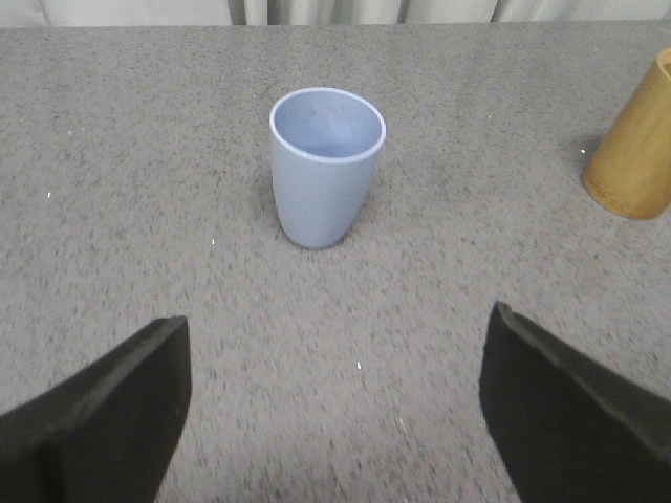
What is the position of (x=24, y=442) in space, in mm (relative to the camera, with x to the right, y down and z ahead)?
(-38, 26, 63)

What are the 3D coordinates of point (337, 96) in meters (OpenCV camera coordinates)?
(0.000, -0.094, 0.368)

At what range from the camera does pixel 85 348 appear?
0.331 metres

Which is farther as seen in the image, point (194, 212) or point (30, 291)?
point (194, 212)

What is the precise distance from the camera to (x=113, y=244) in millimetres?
386

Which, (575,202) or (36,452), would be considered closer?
(36,452)

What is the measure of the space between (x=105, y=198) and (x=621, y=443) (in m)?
0.412

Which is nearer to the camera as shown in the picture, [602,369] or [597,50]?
[602,369]

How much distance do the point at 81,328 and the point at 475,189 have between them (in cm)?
34.3

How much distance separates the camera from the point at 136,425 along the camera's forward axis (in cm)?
8.7

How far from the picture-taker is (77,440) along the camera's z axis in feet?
0.230

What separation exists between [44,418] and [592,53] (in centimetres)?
76.2

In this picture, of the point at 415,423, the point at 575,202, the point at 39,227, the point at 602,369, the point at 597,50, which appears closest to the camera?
the point at 602,369

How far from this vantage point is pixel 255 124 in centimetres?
49.9

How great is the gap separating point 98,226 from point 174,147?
105 mm

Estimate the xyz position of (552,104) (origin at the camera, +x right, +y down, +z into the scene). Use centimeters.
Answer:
(24.6, -14.1, 59.0)

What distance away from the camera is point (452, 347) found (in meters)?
0.367

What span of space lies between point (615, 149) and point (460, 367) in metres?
0.249

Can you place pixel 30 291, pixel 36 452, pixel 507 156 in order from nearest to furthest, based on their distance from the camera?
1. pixel 36 452
2. pixel 30 291
3. pixel 507 156

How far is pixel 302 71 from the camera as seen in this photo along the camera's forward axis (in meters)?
0.567

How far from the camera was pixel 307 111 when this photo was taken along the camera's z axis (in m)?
0.374

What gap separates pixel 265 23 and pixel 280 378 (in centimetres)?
45.4

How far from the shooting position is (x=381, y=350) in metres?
0.358
